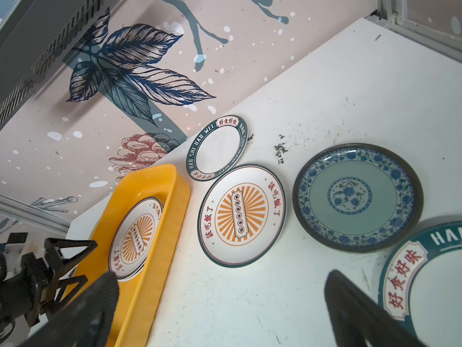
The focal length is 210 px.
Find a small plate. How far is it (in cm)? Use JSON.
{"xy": [242, 208], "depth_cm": 38.7}
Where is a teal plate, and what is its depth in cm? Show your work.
Location: (357, 195)
Endpoints: (357, 144), (357, 251)
Size in pixels = 251 − 144 = 107 px
True size ≈ 14.5 cm
Depth = focal length × true size ÷ size in pixels = 210 × 14.5 ÷ 107 = 28.5 cm
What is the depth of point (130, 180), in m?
0.571
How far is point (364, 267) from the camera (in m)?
0.252
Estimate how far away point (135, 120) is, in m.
0.600
